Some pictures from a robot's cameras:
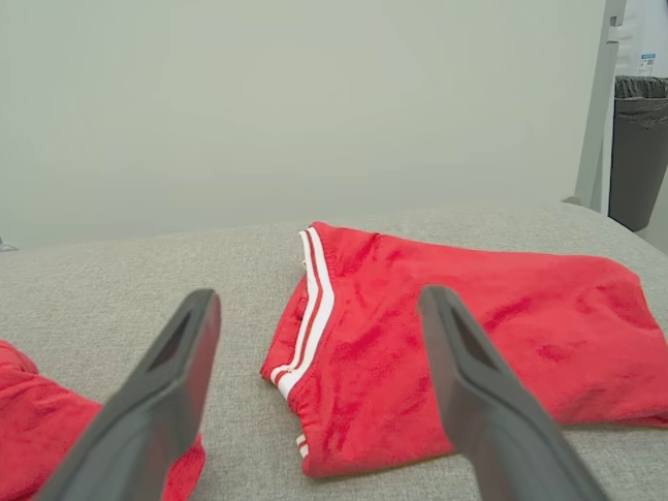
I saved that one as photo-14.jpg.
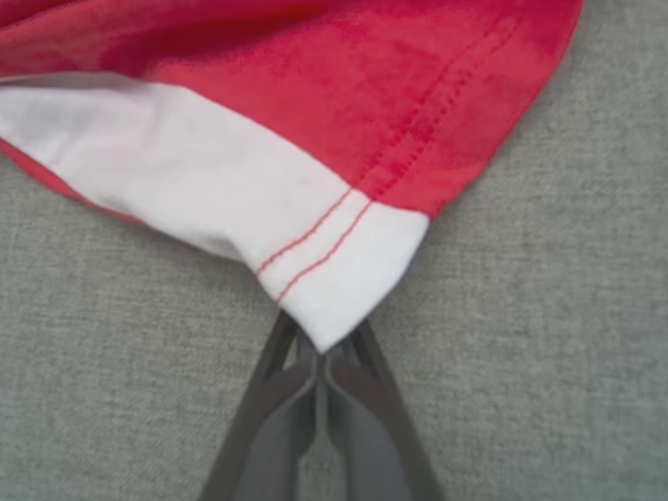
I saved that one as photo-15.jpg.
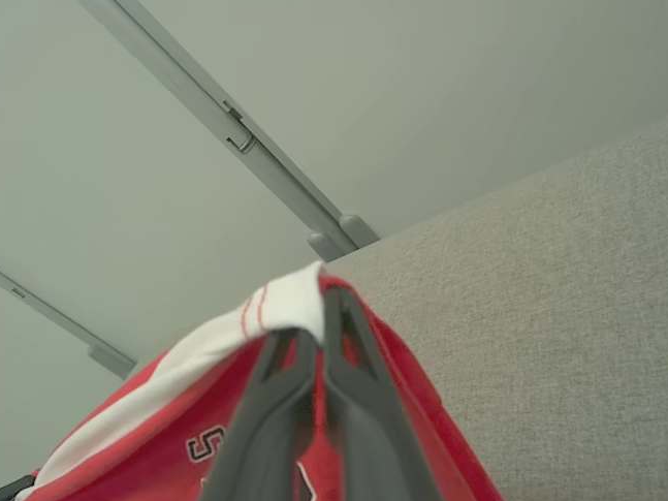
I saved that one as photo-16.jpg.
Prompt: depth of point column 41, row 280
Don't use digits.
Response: One thousand two hundred twenty-six millimetres.

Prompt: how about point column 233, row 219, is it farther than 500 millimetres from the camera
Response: Yes.

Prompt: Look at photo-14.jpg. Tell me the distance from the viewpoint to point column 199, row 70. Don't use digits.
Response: Six hundred eighty-six millimetres.

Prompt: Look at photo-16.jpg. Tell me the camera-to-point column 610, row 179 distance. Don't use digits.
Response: Three hundred three millimetres.

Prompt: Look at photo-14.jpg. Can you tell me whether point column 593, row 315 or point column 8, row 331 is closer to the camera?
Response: Point column 593, row 315.

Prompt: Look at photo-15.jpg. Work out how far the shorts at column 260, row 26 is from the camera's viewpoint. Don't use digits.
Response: One hundred eighteen millimetres.

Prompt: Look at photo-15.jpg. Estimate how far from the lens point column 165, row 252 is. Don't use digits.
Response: One hundred twelve millimetres.

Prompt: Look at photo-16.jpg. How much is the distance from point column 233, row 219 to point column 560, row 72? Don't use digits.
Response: Five hundred thirty-eight millimetres.

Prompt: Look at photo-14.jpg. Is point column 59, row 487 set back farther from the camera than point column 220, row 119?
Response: No.

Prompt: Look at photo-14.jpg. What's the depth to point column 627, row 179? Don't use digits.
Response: One thousand one hundred fifty-four millimetres.

